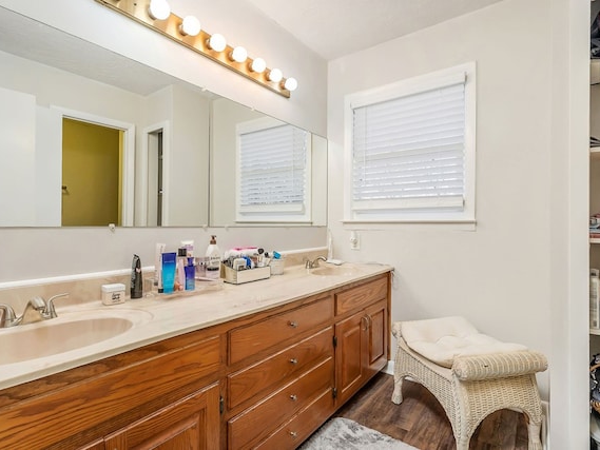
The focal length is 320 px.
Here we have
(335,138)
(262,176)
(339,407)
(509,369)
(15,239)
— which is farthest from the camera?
(335,138)

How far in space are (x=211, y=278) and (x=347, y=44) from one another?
1984 millimetres

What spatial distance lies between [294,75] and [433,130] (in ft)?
3.51

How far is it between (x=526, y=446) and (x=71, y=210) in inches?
93.4

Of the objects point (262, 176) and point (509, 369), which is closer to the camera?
point (509, 369)

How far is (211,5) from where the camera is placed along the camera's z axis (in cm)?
174

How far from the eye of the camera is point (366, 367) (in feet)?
6.65

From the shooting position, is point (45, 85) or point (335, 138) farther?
point (335, 138)

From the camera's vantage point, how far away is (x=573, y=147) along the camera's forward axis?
1.36 meters

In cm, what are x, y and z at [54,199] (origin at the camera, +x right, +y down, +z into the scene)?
(-93, -10, 121)

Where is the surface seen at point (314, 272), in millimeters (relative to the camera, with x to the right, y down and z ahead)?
(102, 326, 2199)

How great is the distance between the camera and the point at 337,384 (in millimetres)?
1748

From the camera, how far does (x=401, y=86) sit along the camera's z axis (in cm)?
230

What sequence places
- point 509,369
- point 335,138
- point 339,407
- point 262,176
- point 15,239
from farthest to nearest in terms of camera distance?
point 335,138
point 262,176
point 339,407
point 509,369
point 15,239

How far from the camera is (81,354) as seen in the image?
76 centimetres

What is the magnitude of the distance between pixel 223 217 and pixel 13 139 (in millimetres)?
961

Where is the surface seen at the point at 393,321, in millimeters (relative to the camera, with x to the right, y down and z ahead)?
(687, 710, 2342)

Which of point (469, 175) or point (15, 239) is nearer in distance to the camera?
point (15, 239)

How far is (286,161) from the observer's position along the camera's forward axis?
2358mm

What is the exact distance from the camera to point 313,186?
2.56m

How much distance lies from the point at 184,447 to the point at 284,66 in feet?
7.29

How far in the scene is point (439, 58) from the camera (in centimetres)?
217

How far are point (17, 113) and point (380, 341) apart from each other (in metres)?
2.23
